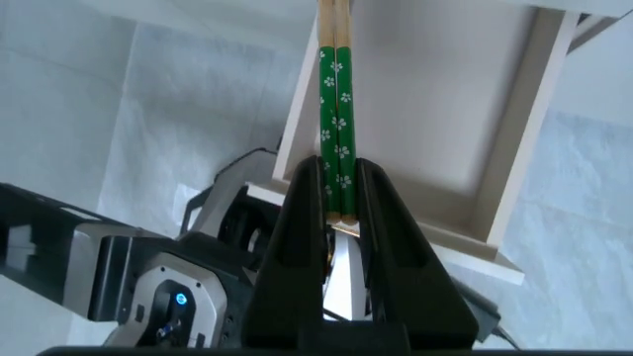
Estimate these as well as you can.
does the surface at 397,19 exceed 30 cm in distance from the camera yes
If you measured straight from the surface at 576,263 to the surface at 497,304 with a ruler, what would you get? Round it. 23 cm
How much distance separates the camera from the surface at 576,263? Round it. 86 cm
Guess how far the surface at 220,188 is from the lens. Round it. 89 cm
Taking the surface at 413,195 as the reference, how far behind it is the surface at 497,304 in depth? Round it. 30 cm
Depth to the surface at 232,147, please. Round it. 112 cm
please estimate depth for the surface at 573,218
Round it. 85 cm
